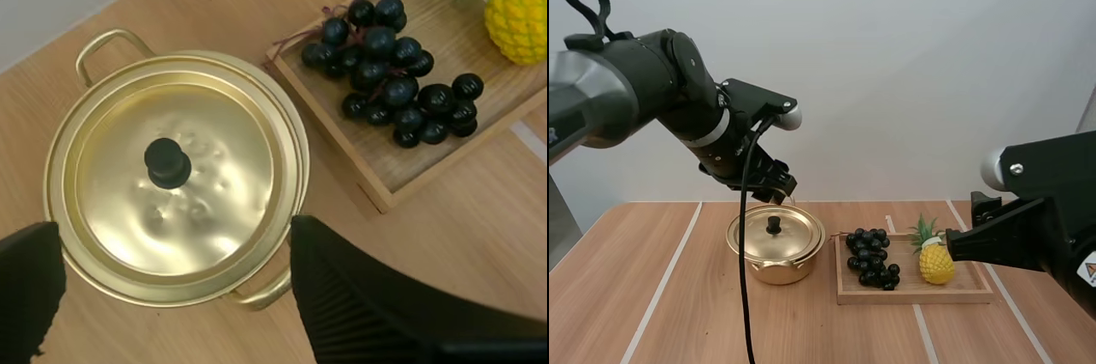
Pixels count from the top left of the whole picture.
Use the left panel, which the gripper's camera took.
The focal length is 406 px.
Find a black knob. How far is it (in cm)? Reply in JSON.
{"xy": [167, 161], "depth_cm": 24.2}
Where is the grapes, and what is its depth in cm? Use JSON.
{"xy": [393, 69], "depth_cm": 30.1}
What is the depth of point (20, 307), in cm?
9.4
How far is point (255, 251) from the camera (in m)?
0.250
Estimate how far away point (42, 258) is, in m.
0.108
